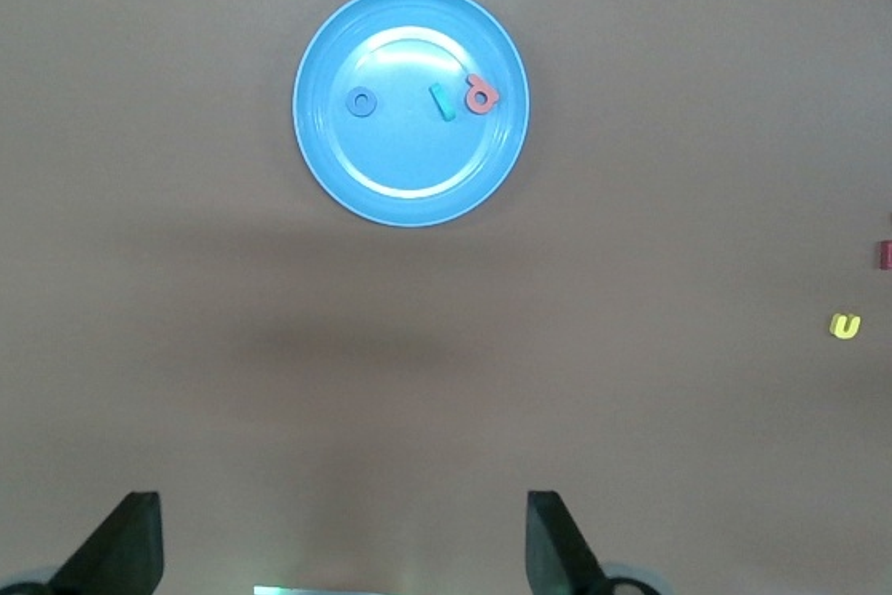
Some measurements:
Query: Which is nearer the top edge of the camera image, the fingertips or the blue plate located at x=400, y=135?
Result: the blue plate located at x=400, y=135
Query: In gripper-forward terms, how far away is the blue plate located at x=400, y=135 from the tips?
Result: 38.8cm
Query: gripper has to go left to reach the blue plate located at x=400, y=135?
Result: nope
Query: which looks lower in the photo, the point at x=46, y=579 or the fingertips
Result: the point at x=46, y=579
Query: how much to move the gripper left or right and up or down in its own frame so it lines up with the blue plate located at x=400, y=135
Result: right: 2.3cm / up: 14.6cm
